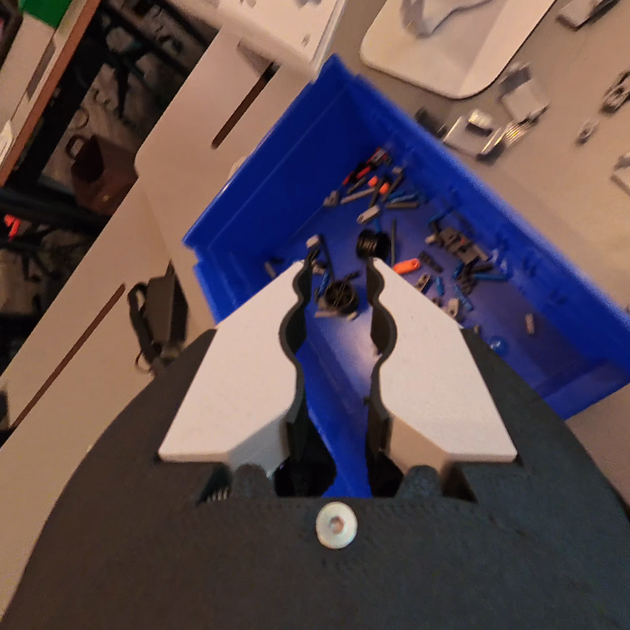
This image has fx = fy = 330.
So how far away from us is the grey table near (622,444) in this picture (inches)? 8.1
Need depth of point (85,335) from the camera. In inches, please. 27.1
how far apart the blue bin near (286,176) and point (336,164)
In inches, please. 2.1
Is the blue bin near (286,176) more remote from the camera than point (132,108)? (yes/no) no
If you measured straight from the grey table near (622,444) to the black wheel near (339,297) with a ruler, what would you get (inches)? 9.1
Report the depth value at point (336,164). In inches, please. 12.8
